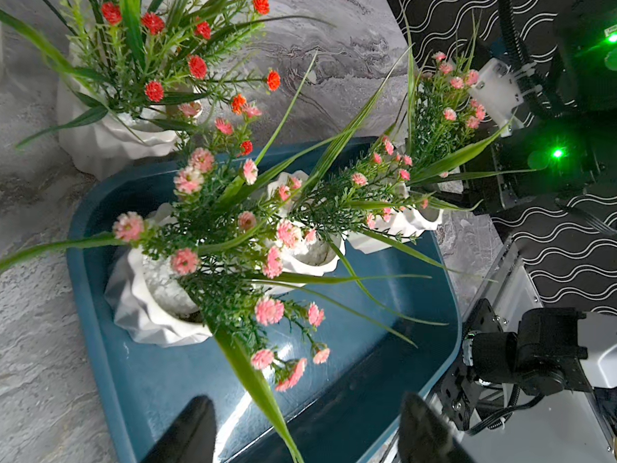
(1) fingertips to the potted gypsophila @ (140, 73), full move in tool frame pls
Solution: 8.8 cm to the left, 7.3 cm up, 13.1 cm forward
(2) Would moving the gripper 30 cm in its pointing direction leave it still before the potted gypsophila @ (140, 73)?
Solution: No
